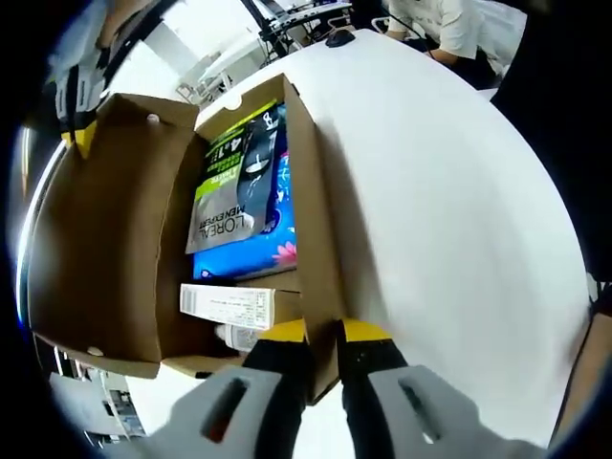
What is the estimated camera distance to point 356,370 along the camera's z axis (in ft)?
0.20

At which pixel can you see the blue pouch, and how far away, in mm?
(235, 258), 154 mm

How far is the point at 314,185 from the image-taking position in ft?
0.52

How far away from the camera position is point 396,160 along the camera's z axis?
19.1 cm

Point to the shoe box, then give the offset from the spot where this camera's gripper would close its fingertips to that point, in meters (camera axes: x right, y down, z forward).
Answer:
[311, 239], offset (-0.002, -0.046, -0.008)

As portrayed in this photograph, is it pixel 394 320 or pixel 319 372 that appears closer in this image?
pixel 319 372

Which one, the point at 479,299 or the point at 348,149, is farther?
the point at 348,149

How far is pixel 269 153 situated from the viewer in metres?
0.17

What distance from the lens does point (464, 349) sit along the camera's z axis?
11.0 centimetres

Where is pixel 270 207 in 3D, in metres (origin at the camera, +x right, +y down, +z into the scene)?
(-0.037, -0.019, 0.150)

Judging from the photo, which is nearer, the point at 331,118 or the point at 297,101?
the point at 297,101

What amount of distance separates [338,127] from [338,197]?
0.11 meters

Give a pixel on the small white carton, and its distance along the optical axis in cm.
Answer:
[228, 306], 13.0 cm

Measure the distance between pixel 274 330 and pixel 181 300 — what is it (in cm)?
12.8

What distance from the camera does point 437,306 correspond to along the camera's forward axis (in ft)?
0.44

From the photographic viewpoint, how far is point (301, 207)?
0.378 feet

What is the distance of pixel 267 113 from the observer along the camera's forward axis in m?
0.19

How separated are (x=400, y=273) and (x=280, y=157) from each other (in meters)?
0.14

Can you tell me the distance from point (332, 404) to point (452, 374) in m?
0.11

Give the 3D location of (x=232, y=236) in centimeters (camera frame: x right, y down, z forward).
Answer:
(-7.0, 0.4, 15.4)
